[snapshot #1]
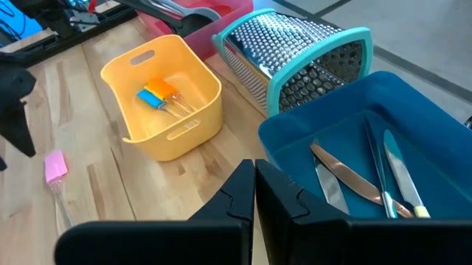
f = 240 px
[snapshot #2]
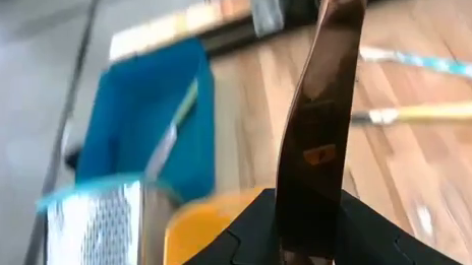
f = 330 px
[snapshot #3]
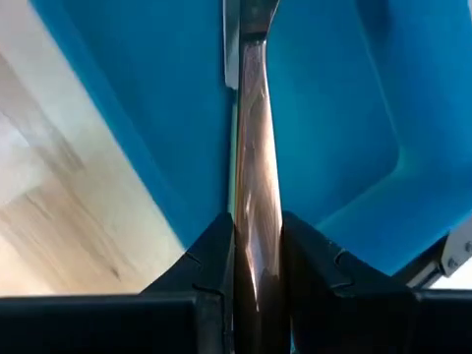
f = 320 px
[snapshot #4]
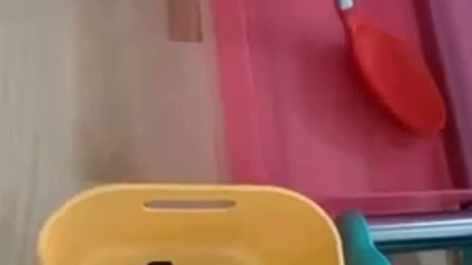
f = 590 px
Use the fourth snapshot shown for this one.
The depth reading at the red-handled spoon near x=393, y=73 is 42.8 centimeters.
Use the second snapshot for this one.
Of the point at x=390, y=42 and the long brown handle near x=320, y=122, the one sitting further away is the point at x=390, y=42.
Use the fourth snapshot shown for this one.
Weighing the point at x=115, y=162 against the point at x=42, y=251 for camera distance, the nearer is the point at x=42, y=251.
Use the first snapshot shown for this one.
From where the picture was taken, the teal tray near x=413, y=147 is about 29.8 centimeters away.
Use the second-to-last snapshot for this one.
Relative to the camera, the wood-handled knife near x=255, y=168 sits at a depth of 9.6 centimeters.
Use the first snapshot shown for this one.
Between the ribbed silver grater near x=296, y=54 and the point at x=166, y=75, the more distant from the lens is the point at x=166, y=75.
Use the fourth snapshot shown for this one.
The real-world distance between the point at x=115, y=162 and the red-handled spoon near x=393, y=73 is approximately 20.6 centimeters.
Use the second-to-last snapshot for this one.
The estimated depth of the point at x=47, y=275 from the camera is 18.0 centimeters.
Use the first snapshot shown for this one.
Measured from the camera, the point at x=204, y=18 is 49.9 centimeters away.
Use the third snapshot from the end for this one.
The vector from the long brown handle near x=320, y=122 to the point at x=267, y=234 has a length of 3.1 centimeters.
